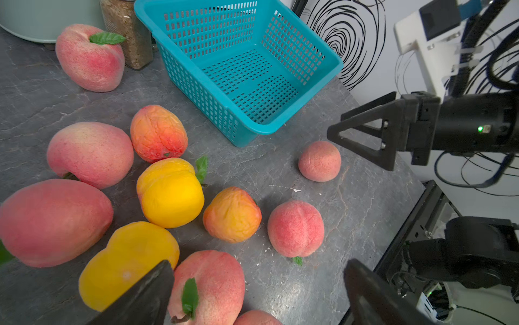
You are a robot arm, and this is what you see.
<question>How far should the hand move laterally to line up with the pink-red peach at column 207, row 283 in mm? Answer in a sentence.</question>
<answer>The sideways correction needed to align the end effector with the pink-red peach at column 207, row 283 is 46 mm left.</answer>
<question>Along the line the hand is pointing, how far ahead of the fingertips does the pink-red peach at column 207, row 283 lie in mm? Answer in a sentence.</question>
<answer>The forward distance from the fingertips along the gripper's pointing direction to the pink-red peach at column 207, row 283 is 41 mm.</answer>
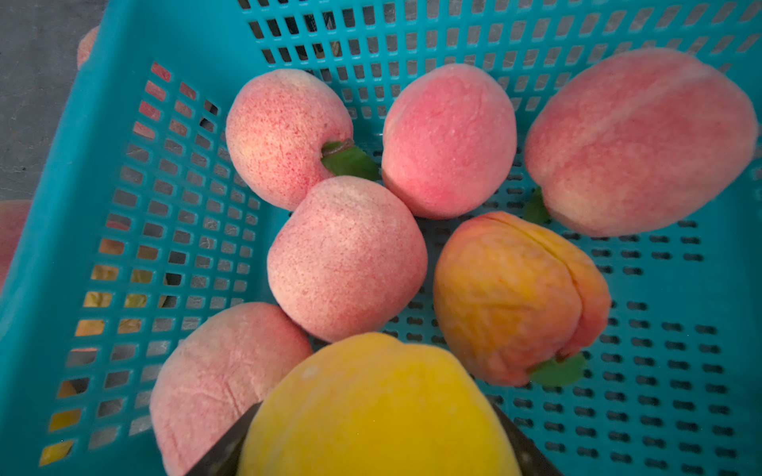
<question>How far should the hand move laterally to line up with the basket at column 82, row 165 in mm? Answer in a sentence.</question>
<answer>The sideways correction needed to align the end effector with the basket at column 82, row 165 is 118 mm left.</answer>
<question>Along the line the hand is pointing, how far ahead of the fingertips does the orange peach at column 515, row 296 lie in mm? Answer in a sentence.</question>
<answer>The forward distance from the fingertips along the gripper's pointing direction to the orange peach at column 515, row 296 is 18 mm.</answer>
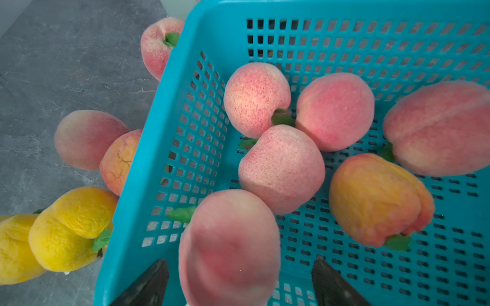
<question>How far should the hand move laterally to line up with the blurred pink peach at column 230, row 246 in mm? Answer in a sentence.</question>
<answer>The sideways correction needed to align the end effector with the blurred pink peach at column 230, row 246 is 6 mm left.</answer>
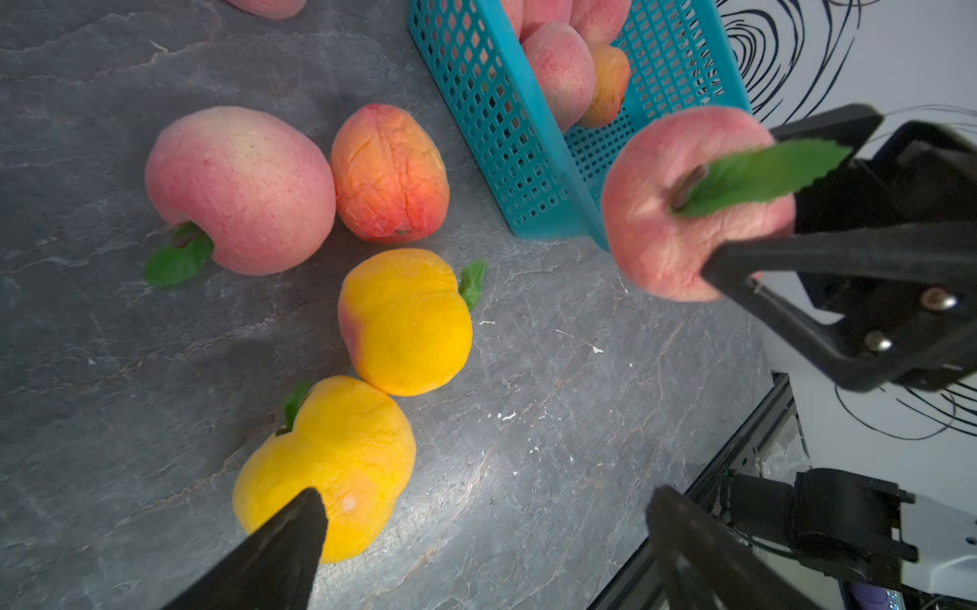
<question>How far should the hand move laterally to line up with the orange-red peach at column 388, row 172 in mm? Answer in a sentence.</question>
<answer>The sideways correction needed to align the end effector with the orange-red peach at column 388, row 172 is 52 mm left.</answer>
